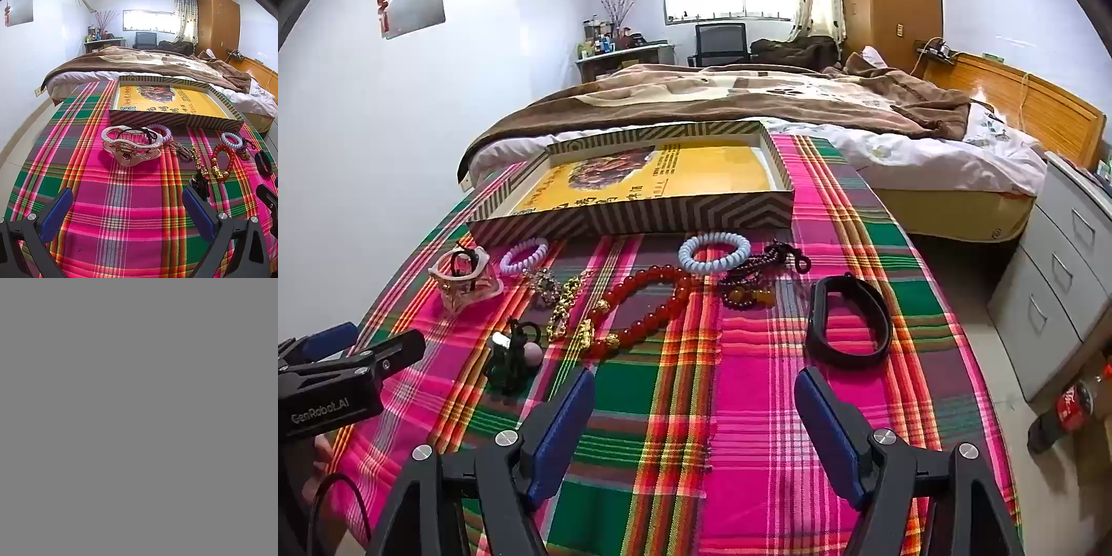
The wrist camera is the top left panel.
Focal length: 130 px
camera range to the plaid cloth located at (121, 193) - 16cm.
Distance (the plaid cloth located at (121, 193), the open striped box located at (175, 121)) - 17cm.
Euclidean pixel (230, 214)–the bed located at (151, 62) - 108cm.
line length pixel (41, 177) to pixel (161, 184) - 18cm.
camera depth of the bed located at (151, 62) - 93cm.
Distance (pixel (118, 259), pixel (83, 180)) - 12cm.
